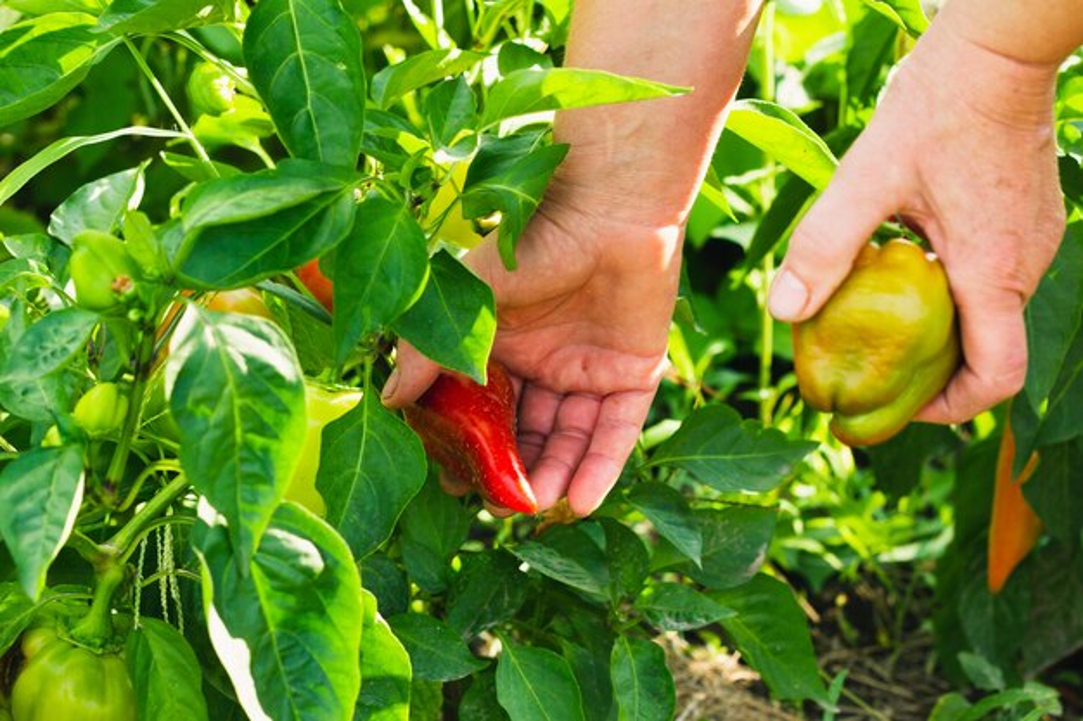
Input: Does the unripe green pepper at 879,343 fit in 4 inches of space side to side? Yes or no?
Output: yes
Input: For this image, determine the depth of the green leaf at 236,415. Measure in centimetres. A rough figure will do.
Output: 77 centimetres
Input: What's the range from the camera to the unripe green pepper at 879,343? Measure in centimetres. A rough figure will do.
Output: 98 centimetres
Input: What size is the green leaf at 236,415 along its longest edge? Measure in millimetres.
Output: 80 millimetres
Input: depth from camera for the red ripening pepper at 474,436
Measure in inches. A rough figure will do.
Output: 38 inches
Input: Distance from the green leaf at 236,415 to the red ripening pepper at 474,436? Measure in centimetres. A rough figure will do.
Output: 22 centimetres
